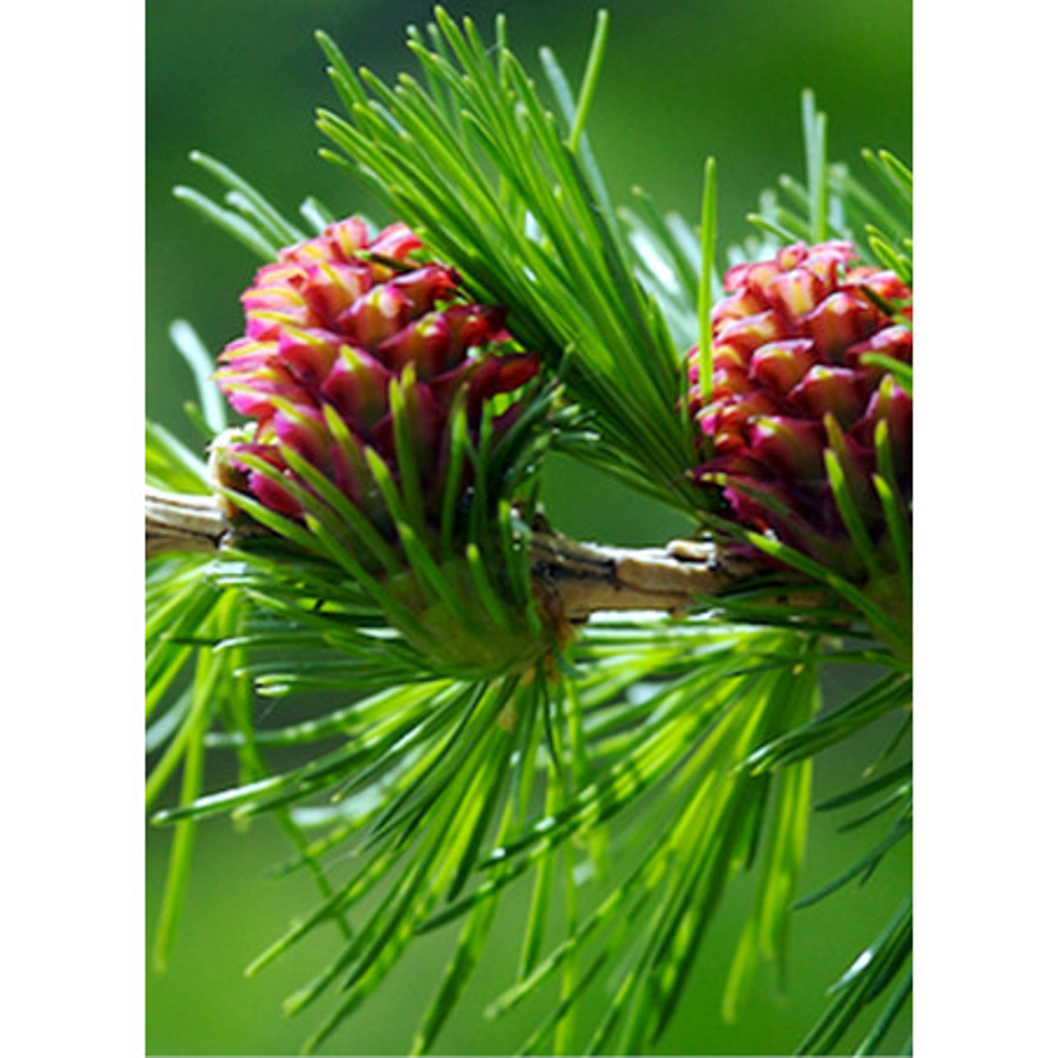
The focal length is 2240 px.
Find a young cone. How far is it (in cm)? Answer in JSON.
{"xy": [387, 438], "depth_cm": 10.4}
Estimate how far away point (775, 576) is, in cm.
10.8
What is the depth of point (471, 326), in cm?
10.6
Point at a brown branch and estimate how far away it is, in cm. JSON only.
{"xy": [548, 560], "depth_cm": 10.8}
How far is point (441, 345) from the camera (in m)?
0.10
